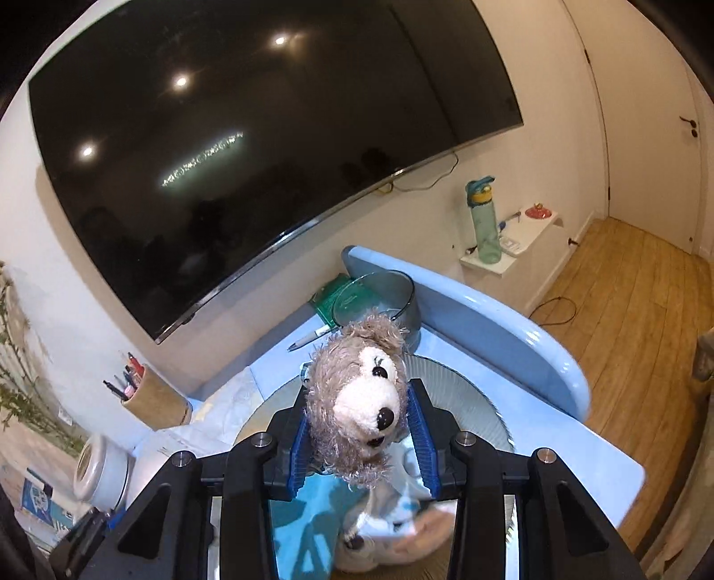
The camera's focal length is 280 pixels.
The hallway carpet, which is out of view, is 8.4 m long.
depth from camera for the pen holder at (154, 402)
No need to be exact.
358 mm
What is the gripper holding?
The gripper is holding a fuzzy plush toy with a pale face and a black nose.
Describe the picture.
A gripper holds a fuzzy plush toy above a round, clear dish on a pale blue table, with a large wall-mounted TV behind it and a wooden floor leading to a door.
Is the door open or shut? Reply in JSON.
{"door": "shut"}
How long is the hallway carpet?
The hallway carpet is 8.4 m long.
